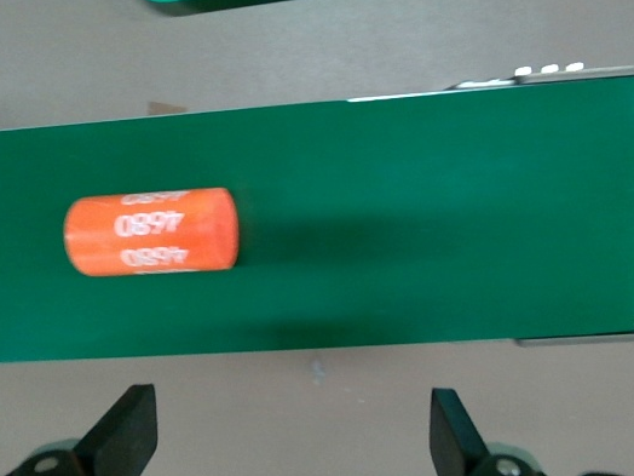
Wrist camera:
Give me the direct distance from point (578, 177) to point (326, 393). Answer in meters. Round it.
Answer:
0.24 m
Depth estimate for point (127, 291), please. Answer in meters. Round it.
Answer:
0.30 m
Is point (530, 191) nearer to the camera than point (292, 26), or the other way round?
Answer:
point (530, 191)
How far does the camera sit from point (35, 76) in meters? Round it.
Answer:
0.34 m
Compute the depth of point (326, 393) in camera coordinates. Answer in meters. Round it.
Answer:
0.38 m
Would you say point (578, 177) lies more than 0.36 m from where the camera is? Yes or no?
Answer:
no
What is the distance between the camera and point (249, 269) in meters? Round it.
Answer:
0.29 m
